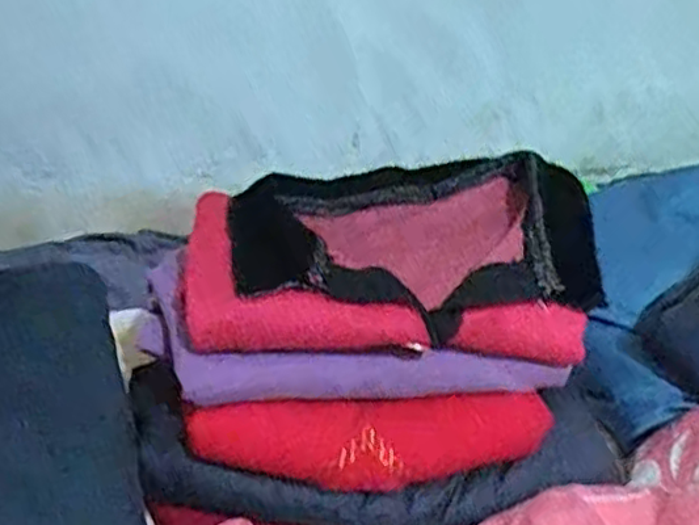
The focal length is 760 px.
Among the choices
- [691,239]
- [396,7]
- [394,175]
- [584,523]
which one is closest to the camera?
[584,523]

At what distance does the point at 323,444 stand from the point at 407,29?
2.347 feet

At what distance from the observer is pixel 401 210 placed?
2.076ft

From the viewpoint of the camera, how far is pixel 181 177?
1087mm

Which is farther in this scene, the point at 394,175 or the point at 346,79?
the point at 346,79

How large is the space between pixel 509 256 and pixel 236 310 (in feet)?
0.650

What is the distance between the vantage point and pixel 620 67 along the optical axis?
1147mm

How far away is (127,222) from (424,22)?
0.516 metres

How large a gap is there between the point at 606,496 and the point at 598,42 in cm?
78.2

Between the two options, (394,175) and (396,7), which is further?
(396,7)

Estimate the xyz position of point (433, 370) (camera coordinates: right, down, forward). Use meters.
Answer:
(0.062, 0.080, 0.564)

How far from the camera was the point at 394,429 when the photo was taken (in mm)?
569

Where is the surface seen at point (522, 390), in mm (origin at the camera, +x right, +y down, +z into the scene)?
(132, 98, 578)

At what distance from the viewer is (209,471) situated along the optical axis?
22.08 inches

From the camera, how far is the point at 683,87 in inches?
46.26

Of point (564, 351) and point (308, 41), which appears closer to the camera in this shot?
point (564, 351)

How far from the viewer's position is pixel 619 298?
76.4 cm

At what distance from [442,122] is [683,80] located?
1.266 feet

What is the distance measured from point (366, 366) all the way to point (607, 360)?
0.999 ft

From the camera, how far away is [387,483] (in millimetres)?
554

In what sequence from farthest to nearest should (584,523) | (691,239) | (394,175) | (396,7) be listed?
(396,7) > (691,239) > (394,175) > (584,523)

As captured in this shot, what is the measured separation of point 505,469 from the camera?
22.91 inches

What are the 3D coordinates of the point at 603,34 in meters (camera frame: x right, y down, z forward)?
(0.382, -0.342, 1.129)
